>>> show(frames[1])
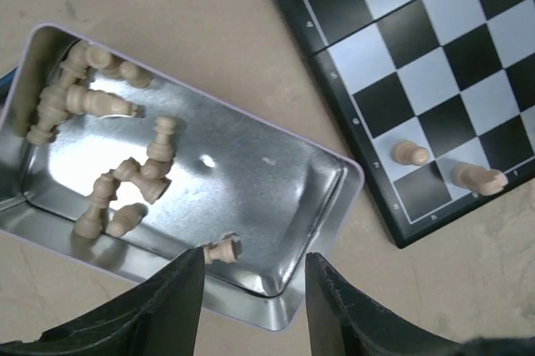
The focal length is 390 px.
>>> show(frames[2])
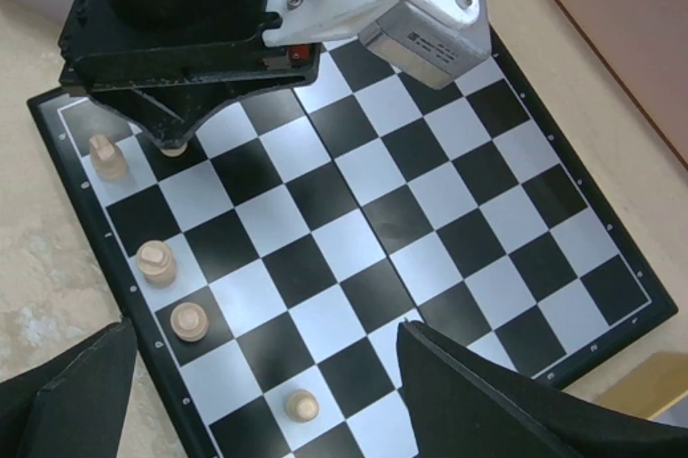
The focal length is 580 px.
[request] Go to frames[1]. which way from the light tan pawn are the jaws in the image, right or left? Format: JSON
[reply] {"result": "left"}
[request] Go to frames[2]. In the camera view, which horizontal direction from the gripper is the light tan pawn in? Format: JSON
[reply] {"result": "left"}
